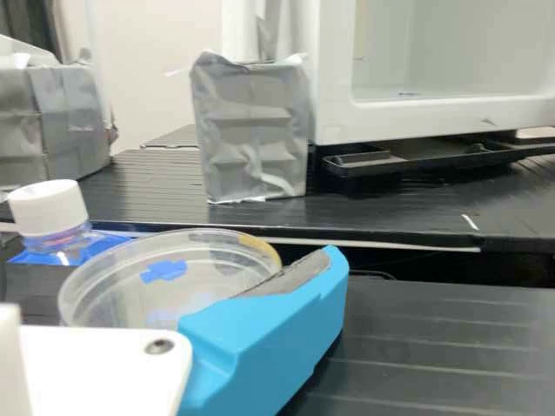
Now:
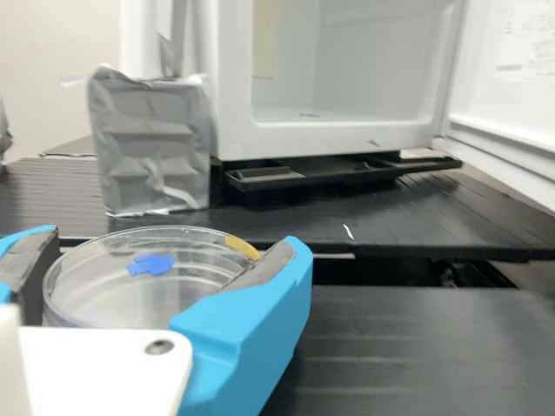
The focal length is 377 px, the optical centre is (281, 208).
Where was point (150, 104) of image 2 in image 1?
[250, 87]
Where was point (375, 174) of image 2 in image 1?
[490, 157]
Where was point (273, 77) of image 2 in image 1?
[363, 58]
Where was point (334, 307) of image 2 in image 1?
[474, 310]
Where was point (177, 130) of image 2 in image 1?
[276, 114]
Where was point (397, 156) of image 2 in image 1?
[513, 136]
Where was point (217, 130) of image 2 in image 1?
[315, 113]
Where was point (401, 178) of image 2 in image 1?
[522, 162]
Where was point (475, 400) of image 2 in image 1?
out of view
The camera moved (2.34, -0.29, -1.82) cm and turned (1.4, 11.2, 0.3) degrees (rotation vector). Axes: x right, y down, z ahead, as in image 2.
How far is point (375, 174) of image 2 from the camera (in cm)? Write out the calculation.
Match in image 1: (490, 157)
Lens distortion: small
Without the rotation = (490, 157) rotated by (-1.4, -11.2, -0.3) degrees = (401, 169)
Parallax in x = 401 − 375 = 26 px
Pixels from centre = 401 − 281 = 120 px
Depth = (focal length × move right − pixels from centre × move ahead) / parallax = (377 × 2.34 − 120 × (-1.82)) / 26 = (882.18 − (-218.4)) / 26 = 1100.58 / 26 = 42.3 cm
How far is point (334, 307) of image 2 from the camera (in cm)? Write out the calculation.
Match in image 1: (474, 310)
Lens distortion: small
Without the rotation = (474, 310) rotated by (-1.4, -11.2, -0.3) degrees = (390, 311)
Parallax in x = 390 − 334 = 56 px
Pixels from centre = 390 − 281 = 109 px
Depth = (focal length × move right − pixels from centre × move ahead) / parallax = (377 × 2.34 − 109 × (-1.82)) / 56 = (882.18 − (-198.38)) / 56 = 1080.56 / 56 = 19.3 cm
